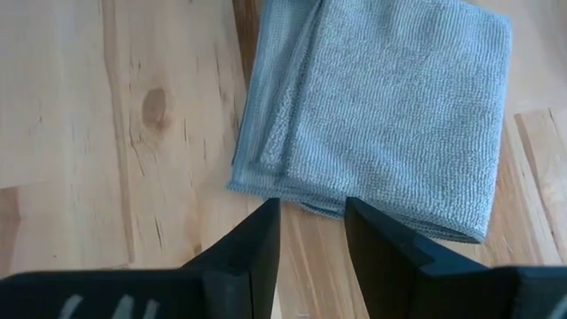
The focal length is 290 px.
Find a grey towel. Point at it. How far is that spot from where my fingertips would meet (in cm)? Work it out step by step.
Where the fingertips would meet: pixel (315, 209), depth ≈ 10.9 cm
Grey towel: pixel (375, 111), depth ≈ 17.3 cm
Ahead = object depth - fingertip depth = 17.3 - 10.9 = 6.4 cm
Right of the fingertips ≈ 4.2 cm
Down from the fingertips ≈ -4.8 cm
Distance = √(ahead² + right² + down²) = √(6.4² + 4.2² + (-4.8)²) = 9.0 cm
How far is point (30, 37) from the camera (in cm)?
21.1
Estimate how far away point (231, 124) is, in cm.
19.7
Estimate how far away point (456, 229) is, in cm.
15.6
